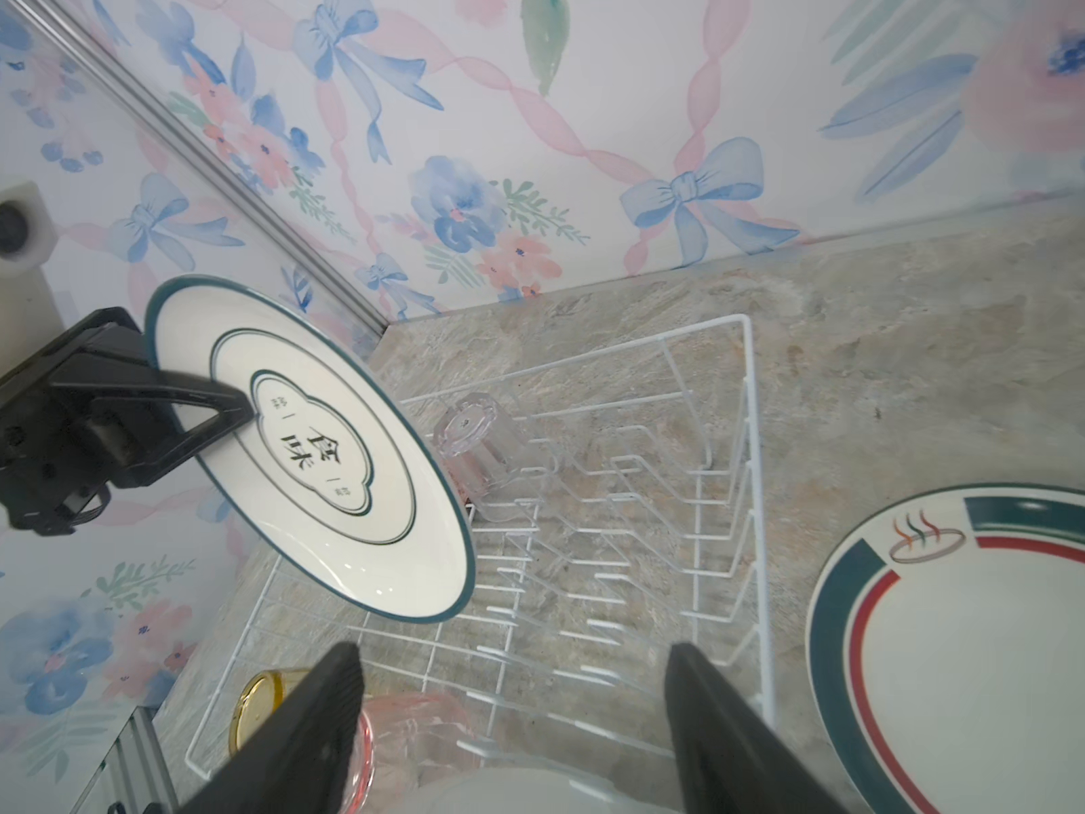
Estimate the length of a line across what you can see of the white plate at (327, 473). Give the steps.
Physical span ≈ 17.8 cm
Edge pixels: (164, 283), (452, 615)
Apparent span = √((452 - 164)² + (615 - 283)²) = 440 px
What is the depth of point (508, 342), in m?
0.64
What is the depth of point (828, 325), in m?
0.38
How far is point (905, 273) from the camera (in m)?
0.36
